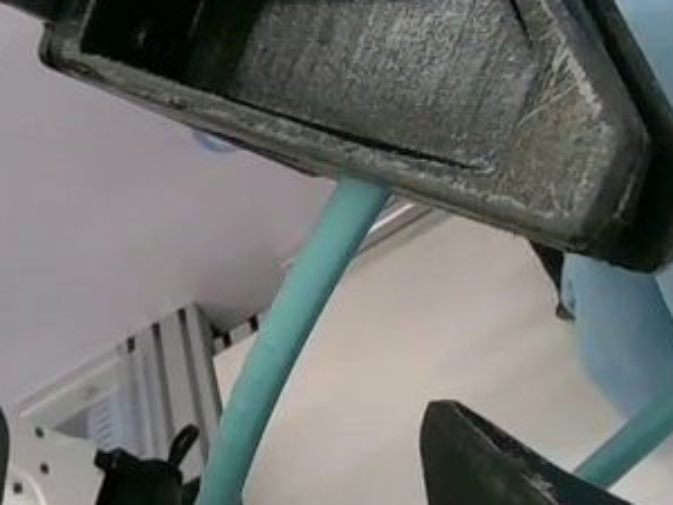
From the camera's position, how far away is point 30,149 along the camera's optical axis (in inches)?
27.75

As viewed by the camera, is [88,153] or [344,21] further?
[88,153]

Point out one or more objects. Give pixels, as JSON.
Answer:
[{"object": "hanger", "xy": [247, 407]}]

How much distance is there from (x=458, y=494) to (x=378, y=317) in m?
0.583

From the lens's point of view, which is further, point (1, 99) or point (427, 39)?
point (1, 99)

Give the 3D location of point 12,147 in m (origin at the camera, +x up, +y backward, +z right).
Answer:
(0.087, -0.699, -0.265)

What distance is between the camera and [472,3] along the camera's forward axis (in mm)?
103

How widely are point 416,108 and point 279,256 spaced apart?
2.390 ft

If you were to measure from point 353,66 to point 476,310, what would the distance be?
0.568 metres

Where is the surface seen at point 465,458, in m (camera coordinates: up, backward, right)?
(-0.030, -0.128, 0.018)

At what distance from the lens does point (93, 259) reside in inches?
30.68

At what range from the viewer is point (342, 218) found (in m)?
0.119

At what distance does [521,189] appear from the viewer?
3.75 inches

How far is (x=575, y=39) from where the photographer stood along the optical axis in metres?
0.095

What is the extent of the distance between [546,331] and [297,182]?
27.0cm

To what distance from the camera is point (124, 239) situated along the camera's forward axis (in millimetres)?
778

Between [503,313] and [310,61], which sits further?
[503,313]

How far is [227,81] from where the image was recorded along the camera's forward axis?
0.425ft
